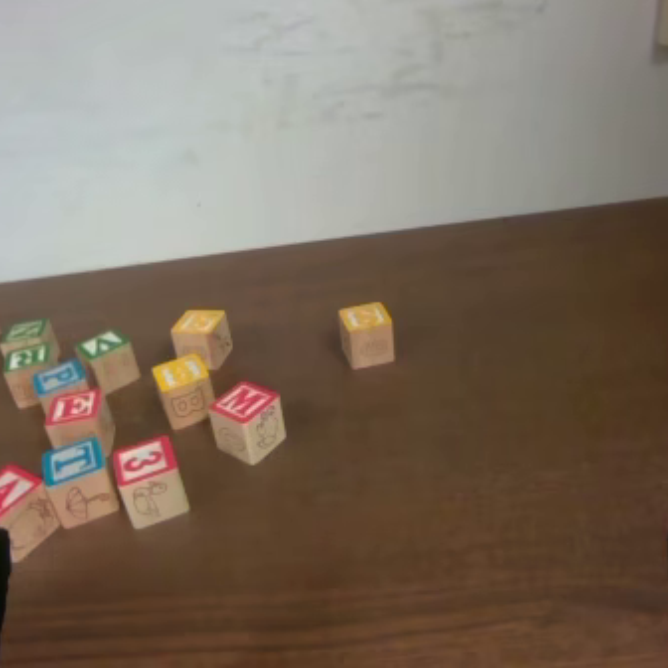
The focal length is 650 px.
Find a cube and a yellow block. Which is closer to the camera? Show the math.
Cube: pixel (80, 488), depth: about 32.8 cm
Yellow block: pixel (177, 372), depth: about 40.0 cm
Depths: 32.8 < 40.0
Answer: cube
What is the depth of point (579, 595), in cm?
26.9
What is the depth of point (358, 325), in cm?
42.6
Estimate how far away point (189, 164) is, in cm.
58.9
